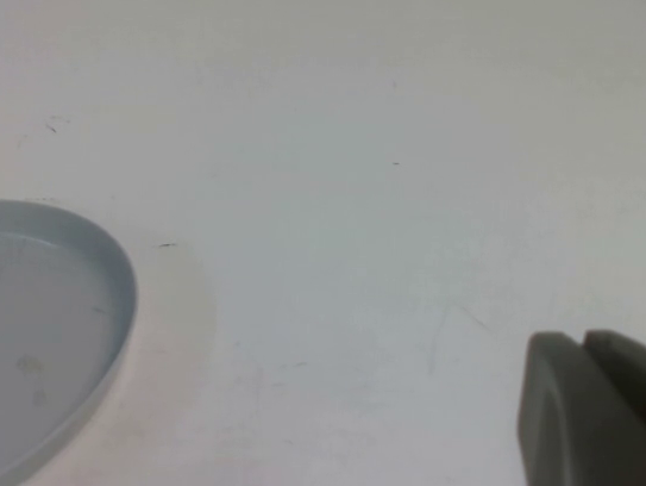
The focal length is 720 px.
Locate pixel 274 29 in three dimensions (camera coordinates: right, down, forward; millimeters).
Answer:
(-40, -173, 588)

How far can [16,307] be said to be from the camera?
1.091ft

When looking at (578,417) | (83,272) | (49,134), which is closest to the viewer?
(578,417)

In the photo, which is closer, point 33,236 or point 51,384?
point 51,384

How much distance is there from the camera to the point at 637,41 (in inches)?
22.23

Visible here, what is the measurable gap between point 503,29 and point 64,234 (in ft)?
1.274

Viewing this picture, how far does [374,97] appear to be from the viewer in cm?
49.9

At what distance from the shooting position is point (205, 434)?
0.931ft

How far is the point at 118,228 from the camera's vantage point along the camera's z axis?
15.22 inches

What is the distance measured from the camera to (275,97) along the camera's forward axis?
49.9 centimetres

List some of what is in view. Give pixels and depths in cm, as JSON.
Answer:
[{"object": "grey plate", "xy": [12, 344], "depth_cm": 31.5}]

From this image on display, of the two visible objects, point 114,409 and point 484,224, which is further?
point 484,224

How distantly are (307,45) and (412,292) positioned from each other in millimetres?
285

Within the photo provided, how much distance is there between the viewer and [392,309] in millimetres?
339

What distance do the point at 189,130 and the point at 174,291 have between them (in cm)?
15.3

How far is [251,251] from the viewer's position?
371 millimetres

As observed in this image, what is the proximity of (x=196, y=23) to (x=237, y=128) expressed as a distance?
0.176 m

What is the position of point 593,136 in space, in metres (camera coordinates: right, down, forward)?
(0.168, -0.066, 0.458)
